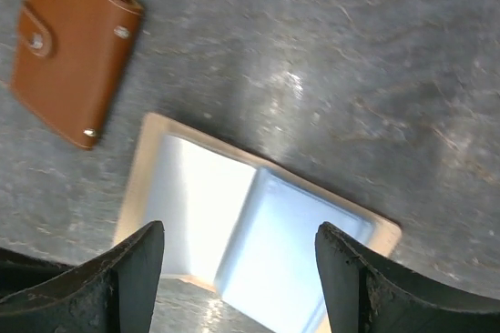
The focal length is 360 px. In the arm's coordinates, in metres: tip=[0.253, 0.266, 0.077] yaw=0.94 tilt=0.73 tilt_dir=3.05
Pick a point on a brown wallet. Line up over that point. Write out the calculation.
Brown wallet: at (77, 21)
Going straight down, the gripper lands at: (281, 194)
Error right in the picture ≈ -0.127 m
Error up in the picture ≈ 0.097 m
Picture right, in the arm's axes = (cos(yaw), sin(yaw)) = (cos(0.94), sin(0.94)) = (0.590, 0.808)
Picture up, in the arm's axes = (-sin(yaw), cos(yaw)) = (-0.808, 0.590)
Move = error right × picture right + error up × picture up = -0.127 × (0.590, 0.808) + 0.097 × (-0.808, 0.590) = (-0.153, -0.045) m
Goal = tip + move = (0.253, 0.266) + (-0.153, -0.045) = (0.100, 0.221) m
Length of the move = √((-0.153)² + (-0.045)²) = 0.159 m
Lined up before moving (within 0.02 m)? 0.159 ≥ 0.02, so no
